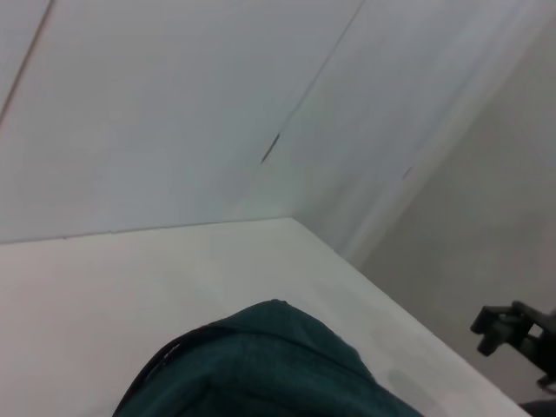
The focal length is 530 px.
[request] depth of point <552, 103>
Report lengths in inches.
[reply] 60.2 inches
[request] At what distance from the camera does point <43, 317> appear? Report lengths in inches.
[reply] 15.7 inches
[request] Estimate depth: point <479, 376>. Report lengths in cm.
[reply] 83.4 centimetres
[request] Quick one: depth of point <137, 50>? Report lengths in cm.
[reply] 40.7 centimetres
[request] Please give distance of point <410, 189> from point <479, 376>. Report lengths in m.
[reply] 0.816 metres
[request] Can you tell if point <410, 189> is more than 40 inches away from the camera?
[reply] Yes
